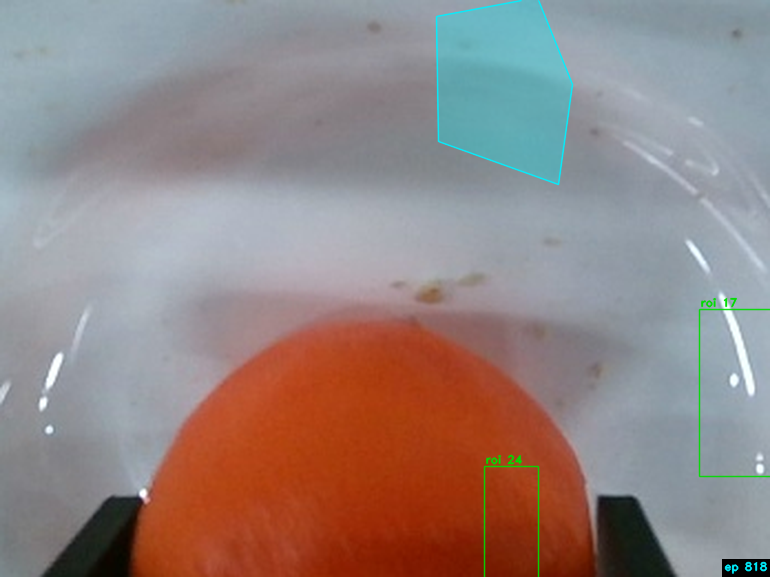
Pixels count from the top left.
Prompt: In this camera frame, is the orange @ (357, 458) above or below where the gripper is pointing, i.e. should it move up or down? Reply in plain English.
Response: Shift up.

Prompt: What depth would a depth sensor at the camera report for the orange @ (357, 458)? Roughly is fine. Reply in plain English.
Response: Its depth is about 5 inches.

